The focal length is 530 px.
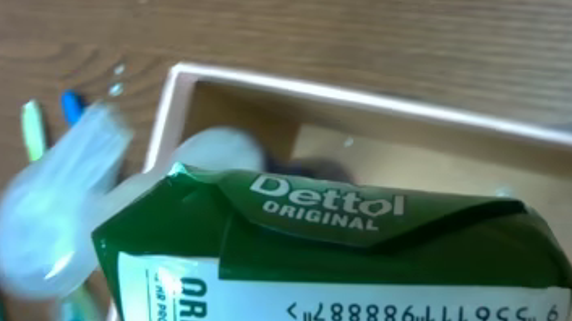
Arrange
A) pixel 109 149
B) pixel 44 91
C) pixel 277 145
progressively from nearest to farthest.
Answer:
pixel 277 145 < pixel 109 149 < pixel 44 91

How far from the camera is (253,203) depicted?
6.5 centimetres

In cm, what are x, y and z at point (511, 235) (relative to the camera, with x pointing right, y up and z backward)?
(2.6, -0.9, -5.8)

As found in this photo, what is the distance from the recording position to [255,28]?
1.096 feet

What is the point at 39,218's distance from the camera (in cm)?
39.5

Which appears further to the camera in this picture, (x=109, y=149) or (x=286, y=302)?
(x=109, y=149)

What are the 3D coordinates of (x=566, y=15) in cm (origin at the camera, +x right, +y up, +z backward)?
(13.3, 6.9, -24.4)

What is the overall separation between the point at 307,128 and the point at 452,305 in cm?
25.4

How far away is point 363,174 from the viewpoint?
0.28 m

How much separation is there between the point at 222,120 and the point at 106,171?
16.1 centimetres

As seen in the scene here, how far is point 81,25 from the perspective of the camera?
41.2 centimetres

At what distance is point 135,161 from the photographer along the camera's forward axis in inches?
14.36

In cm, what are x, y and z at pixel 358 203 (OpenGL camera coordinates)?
(0.9, -0.5, -6.5)

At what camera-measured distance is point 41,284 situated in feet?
1.28

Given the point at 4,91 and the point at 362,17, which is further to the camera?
the point at 4,91

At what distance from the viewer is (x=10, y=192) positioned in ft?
1.39

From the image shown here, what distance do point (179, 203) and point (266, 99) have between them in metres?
0.17

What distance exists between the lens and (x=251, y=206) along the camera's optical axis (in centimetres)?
6.4

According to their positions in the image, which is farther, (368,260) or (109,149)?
(109,149)

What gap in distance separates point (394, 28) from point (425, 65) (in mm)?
29

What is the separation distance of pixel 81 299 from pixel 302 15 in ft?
0.75

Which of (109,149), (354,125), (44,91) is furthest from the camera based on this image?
(44,91)

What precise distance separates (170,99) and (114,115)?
0.18 metres
